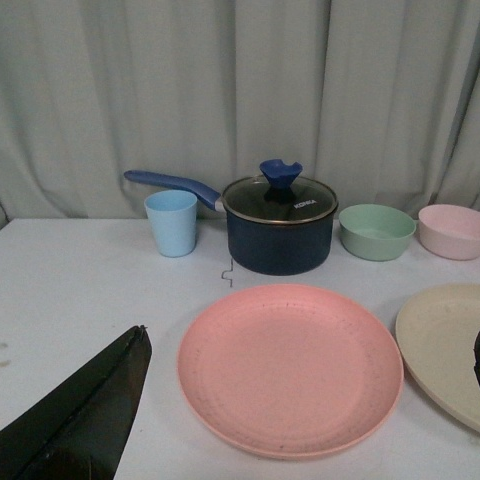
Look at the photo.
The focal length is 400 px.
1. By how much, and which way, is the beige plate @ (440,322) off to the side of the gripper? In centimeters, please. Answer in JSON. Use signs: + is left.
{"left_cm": -20.0}
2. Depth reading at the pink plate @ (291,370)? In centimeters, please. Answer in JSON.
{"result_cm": 42.5}
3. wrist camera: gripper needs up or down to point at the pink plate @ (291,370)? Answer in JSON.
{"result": "down"}
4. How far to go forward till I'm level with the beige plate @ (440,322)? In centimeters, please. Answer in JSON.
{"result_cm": 29.2}
